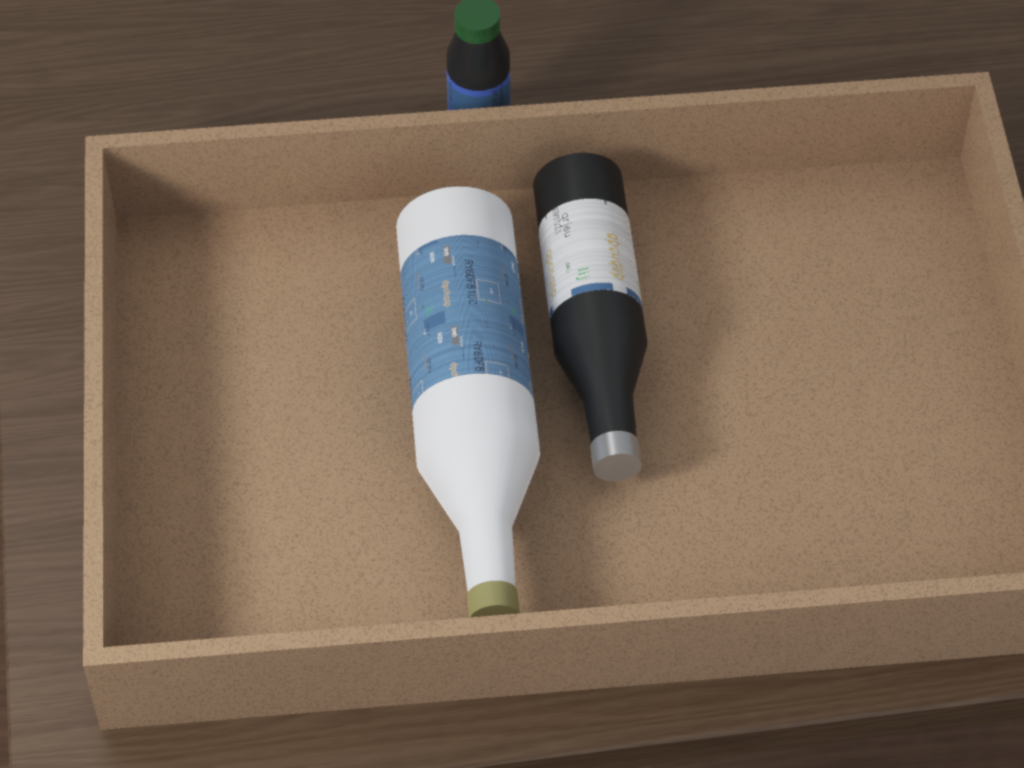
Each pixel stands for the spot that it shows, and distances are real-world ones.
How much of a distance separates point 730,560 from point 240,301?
373 millimetres

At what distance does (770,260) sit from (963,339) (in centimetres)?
13.9

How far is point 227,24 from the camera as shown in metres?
1.89

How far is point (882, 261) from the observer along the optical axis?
1.76m

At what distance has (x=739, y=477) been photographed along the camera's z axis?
1655mm

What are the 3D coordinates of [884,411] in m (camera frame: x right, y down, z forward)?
(0.238, 0.018, 1.685)

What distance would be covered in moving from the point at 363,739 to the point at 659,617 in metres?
0.19

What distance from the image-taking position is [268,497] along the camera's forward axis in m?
1.65

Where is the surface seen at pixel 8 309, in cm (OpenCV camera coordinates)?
(-33.2, -4.9, 174.0)

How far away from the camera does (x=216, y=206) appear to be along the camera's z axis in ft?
5.84

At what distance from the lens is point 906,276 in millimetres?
1749

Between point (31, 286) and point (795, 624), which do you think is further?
point (31, 286)

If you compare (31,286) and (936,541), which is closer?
(936,541)

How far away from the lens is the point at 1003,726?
2261 millimetres

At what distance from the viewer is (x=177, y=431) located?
5.505 ft

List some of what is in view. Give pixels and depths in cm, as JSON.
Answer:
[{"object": "bottle", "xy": [594, 300], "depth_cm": 166.3}]

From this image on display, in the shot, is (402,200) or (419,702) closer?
(419,702)

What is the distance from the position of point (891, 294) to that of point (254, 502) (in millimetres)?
442
